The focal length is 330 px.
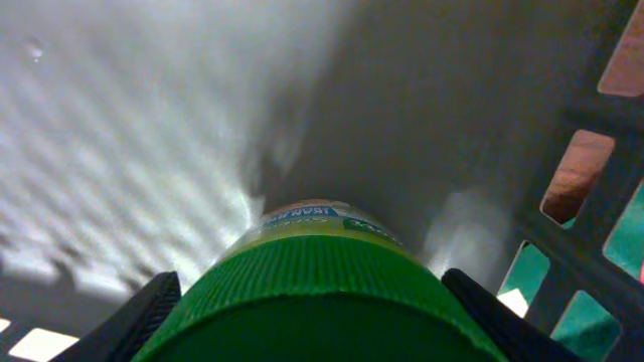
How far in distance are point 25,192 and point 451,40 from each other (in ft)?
0.628

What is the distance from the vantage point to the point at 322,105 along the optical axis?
0.408 feet

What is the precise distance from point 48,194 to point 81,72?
6.1cm

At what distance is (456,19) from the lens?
111 millimetres

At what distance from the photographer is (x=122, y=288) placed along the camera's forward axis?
0.532 feet

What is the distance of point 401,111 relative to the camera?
0.405ft

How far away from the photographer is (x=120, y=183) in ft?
0.466

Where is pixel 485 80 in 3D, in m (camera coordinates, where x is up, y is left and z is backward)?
(0.036, -0.061, -0.118)

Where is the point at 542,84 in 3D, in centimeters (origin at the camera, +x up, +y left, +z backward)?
(3.4, -8.1, -11.7)

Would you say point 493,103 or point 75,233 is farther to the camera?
point 75,233

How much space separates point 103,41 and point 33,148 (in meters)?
0.060

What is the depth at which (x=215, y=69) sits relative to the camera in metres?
0.122

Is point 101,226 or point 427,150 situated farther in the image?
point 101,226

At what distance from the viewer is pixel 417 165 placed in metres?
0.131

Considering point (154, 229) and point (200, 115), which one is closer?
point (200, 115)

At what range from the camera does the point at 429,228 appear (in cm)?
14.0

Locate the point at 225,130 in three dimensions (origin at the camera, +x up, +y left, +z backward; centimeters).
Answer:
(2.0, 3.7, -13.0)

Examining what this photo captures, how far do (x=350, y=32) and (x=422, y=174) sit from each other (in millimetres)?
61

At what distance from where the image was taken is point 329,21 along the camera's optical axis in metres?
0.114

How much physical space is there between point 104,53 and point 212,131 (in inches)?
1.93

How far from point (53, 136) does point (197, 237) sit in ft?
0.240
